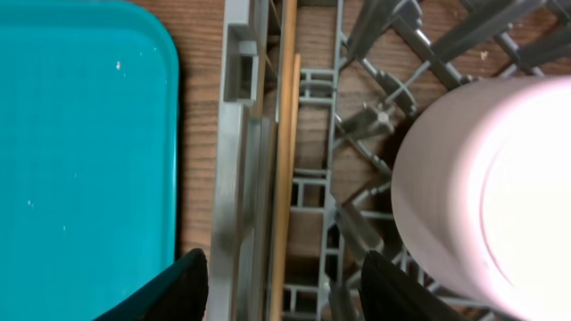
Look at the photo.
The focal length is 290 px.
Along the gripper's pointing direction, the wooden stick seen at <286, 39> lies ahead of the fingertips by 0.12m.
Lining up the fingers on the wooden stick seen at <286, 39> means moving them 0.00m to the right and 0.06m up.
